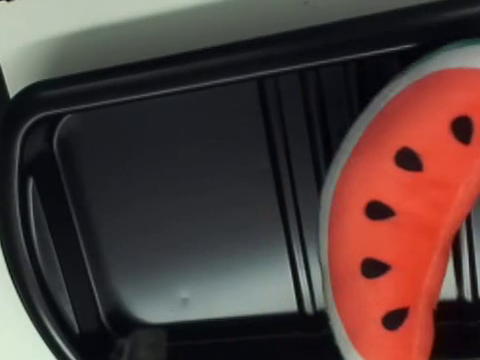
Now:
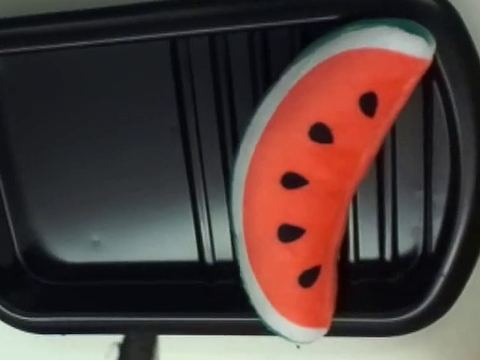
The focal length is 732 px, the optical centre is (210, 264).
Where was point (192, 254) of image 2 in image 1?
[291, 305]
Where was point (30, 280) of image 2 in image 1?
[117, 345]
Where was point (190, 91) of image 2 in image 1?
[280, 131]
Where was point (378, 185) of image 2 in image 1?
out of view
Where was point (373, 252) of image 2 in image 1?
out of view
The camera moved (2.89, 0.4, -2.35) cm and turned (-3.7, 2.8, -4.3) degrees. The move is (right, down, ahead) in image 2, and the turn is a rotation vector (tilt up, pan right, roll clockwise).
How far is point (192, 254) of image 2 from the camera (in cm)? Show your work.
Match in image 1: (291, 305)
Lens distortion: small
Corrected for the turn = (291, 305) rotated by (3.7, -2.8, 4.3) degrees = (253, 262)
Shift in x = 253 - 192 = 61 px
Pixels from centre = 253 - 210 = 43 px
Depth = (focal length × move right - pixels from centre × move ahead) / shift = (732 × 2.89 - 43 × (-2.35)) / 61 = (2115.48 - (-101.05)) / 61 = 2216.53 / 61 = 36.3 cm
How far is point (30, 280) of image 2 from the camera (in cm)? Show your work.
Match in image 1: (117, 345)
Lens distortion: small
Corrected for the turn = (117, 345) rotated by (3.7, -2.8, 4.3) degrees = (77, 289)
Shift in x = 77 - 30 = 47 px
Pixels from centre = 77 - 210 = -133 px
Depth = (focal length × move right - pixels from centre × move ahead) / shift = (732 × 2.89 - (-133) × (-2.35)) / 47 = (2115.48 - 312.55) / 47 = 1802.93 / 47 = 38.4 cm
